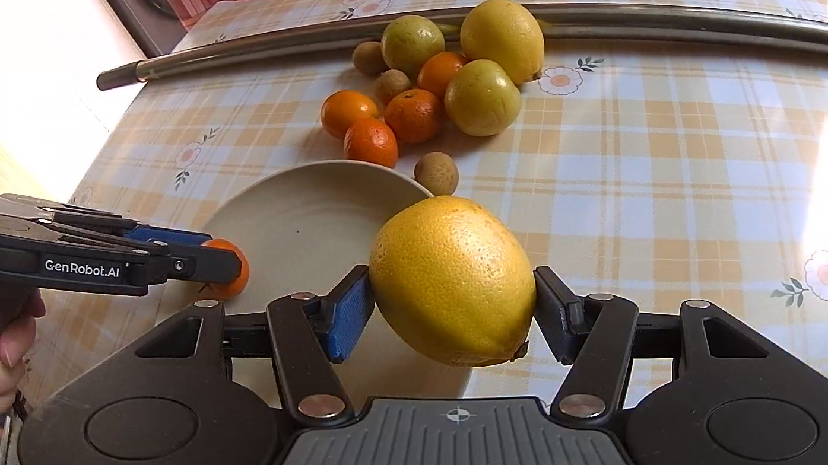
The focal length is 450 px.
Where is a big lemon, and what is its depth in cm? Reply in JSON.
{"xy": [451, 276], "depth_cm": 11.5}
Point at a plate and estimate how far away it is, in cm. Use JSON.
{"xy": [303, 225], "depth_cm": 26.1}
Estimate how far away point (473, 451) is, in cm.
4.9
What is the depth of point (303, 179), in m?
0.26
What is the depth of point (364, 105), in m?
0.29
